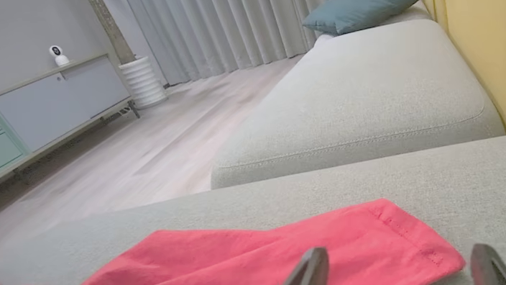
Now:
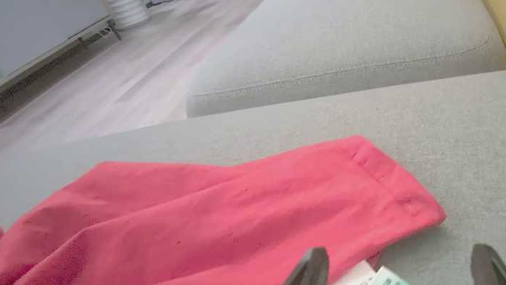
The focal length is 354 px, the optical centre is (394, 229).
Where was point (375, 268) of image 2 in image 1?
out of view
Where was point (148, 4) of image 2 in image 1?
[165, 85]
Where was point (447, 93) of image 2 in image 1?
[453, 159]
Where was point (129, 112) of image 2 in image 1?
[147, 183]
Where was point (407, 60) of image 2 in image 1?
[412, 130]
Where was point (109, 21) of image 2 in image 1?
[129, 102]
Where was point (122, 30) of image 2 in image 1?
[141, 109]
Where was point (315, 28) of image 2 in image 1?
[328, 106]
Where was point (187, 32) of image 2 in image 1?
[203, 109]
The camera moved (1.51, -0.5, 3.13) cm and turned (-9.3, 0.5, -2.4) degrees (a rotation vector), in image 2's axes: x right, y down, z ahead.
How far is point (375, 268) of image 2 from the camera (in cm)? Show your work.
Same point in image 1: out of view, so can't triangulate
Depth by eye ≈ 20.5 cm
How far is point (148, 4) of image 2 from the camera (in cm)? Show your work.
Same point in image 1: (165, 85)
Lens distortion: too large to triangulate
Depth by eye ≈ 332.2 cm
